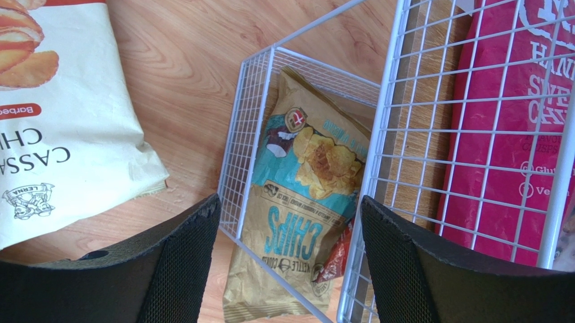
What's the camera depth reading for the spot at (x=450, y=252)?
Along the camera's viewing axis, the spot at (x=450, y=252) is 79 millimetres out.
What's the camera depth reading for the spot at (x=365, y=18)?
Along the camera's viewing axis, the spot at (x=365, y=18) is 446 millimetres out.
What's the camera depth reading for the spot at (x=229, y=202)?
Along the camera's viewing axis, the spot at (x=229, y=202) is 324 millimetres out.
